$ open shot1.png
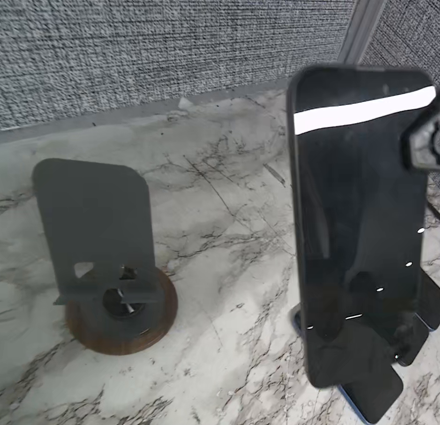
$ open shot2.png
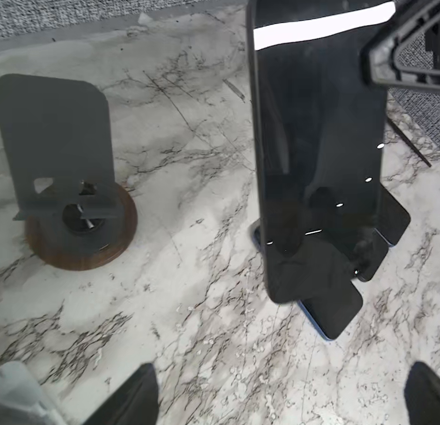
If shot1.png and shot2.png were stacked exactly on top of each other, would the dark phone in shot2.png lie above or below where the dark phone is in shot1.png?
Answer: above
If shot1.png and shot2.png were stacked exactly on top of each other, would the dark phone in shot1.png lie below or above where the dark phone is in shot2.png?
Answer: below
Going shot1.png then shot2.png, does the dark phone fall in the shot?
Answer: no
